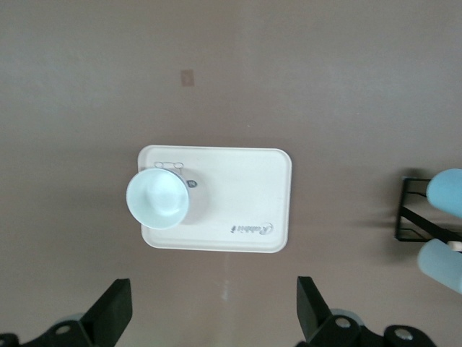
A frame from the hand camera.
Query: Side offset from my fingertips to the tray at (245, 196)?
Result: 35 mm to the right or so.
Query: In the direction the fingers point, how far is the tray at (245, 196) ahead of the jaws?
Result: 410 mm forward.
